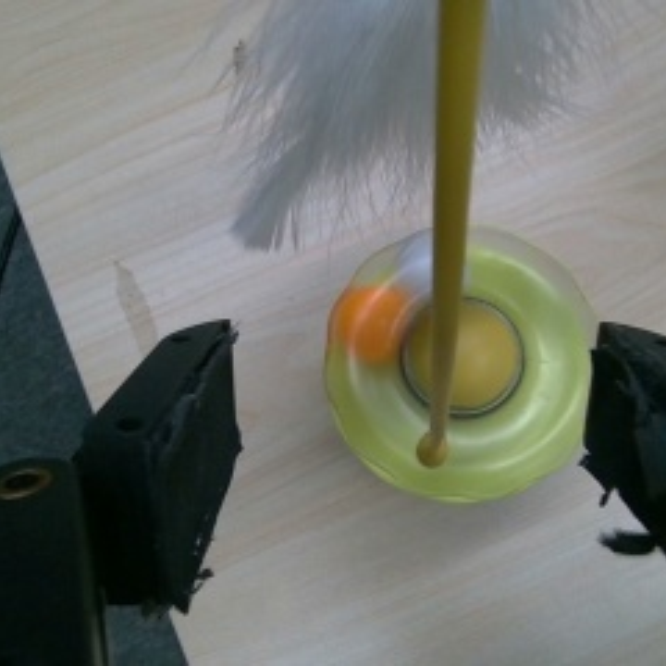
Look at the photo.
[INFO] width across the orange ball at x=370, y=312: 2 centimetres
